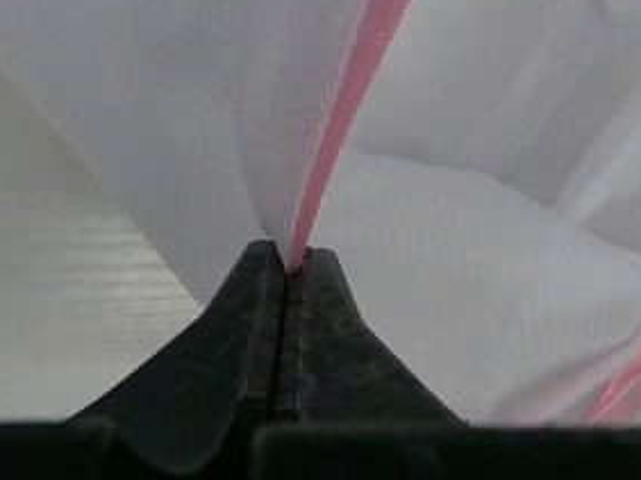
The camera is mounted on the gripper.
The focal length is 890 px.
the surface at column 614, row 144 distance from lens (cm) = 27.0
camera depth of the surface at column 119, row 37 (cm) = 19.6
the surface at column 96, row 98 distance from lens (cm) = 20.0
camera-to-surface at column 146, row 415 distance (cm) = 8.1
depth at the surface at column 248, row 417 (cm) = 8.1
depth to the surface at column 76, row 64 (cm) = 19.9
